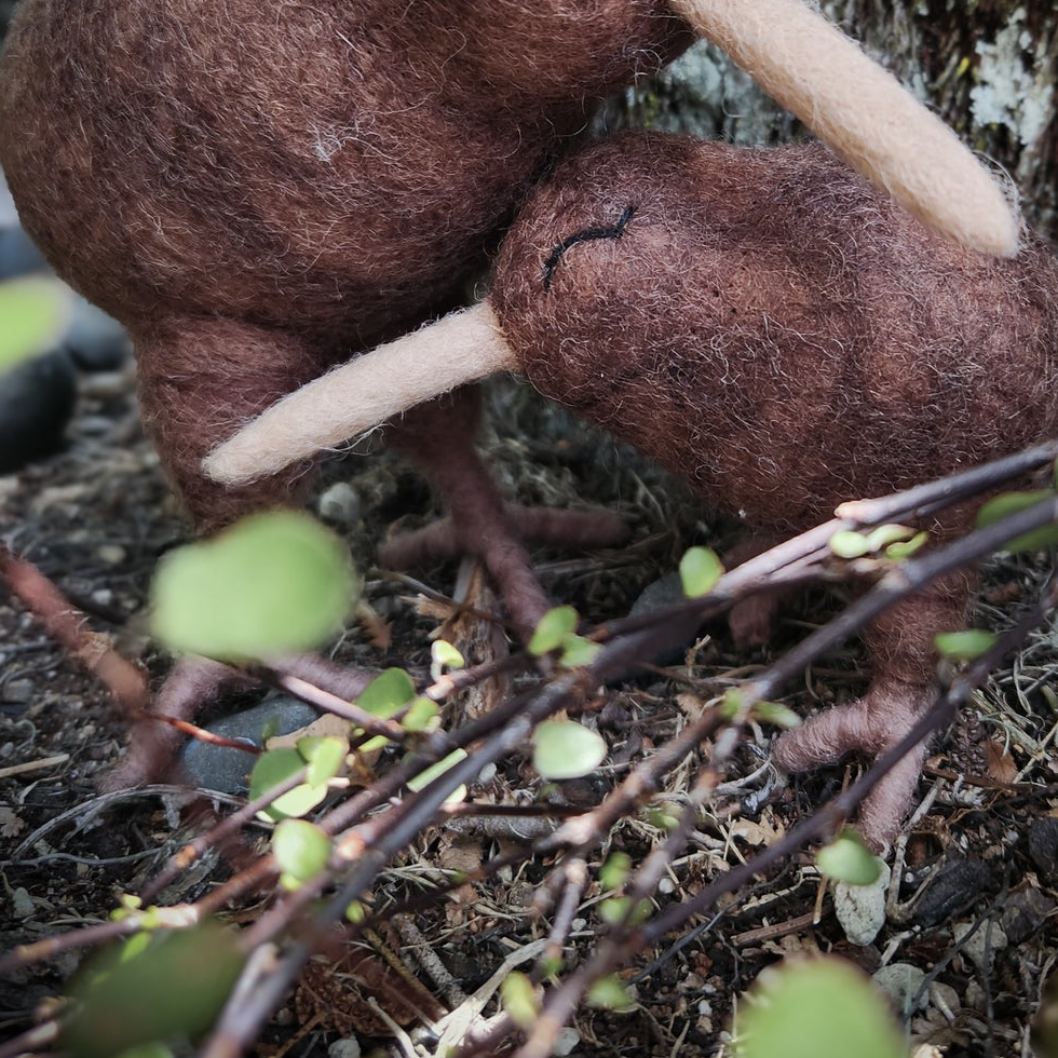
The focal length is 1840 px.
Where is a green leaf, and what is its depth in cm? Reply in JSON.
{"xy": [255, 589], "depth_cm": 13.9}
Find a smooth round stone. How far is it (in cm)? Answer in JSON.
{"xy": [8, 415], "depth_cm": 27.3}
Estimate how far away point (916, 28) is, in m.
0.23
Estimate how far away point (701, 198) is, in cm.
19.3
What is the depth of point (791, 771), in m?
0.20
